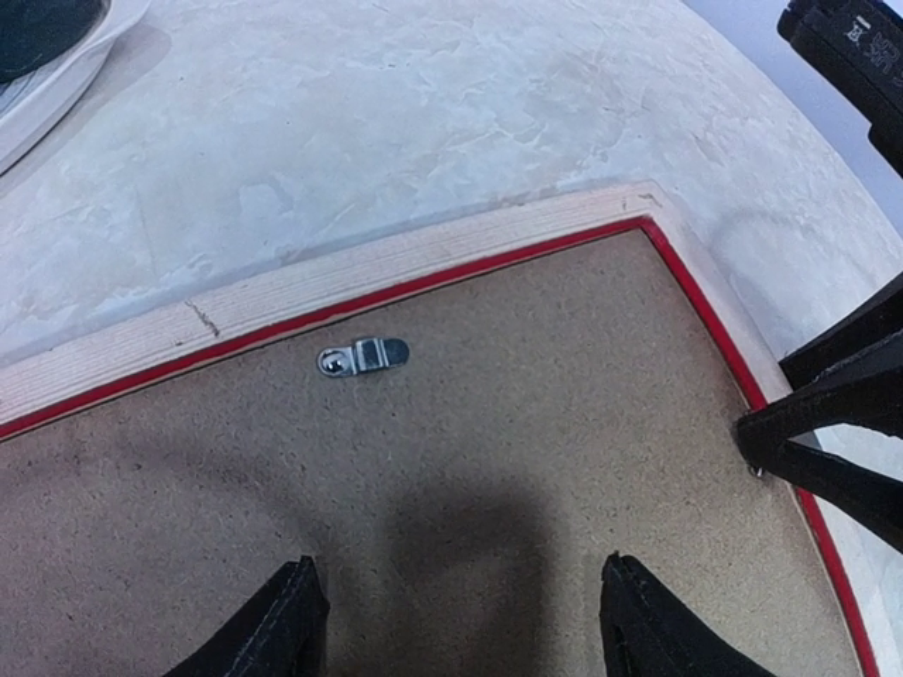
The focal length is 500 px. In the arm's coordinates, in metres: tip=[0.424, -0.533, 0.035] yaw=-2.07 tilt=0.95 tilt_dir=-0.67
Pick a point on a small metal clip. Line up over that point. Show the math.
Small metal clip: at (371, 353)
Where the gripper would land: (442, 585)
Error right in the picture ≈ -0.019 m
Error up in the picture ≈ 0.058 m
Picture right, in the arm's axes = (cos(yaw), sin(yaw)) = (cos(-2.07), sin(-2.07)) = (-0.479, -0.878)
Picture up, in the arm's axes = (-sin(yaw), cos(yaw)) = (0.878, -0.479)
Move = error right · picture right + error up · picture up = -0.019 · (-0.479, -0.878) + 0.058 · (0.878, -0.479) = (0.060, -0.011) m
New position = tip + move = (0.424, -0.533) + (0.060, -0.011) = (0.484, -0.544) m
Distance to move = √(0.060² + (-0.011)²) = 0.061 m
Lined up before the move (within 0.02 m)? 0.061 ≥ 0.02, so no
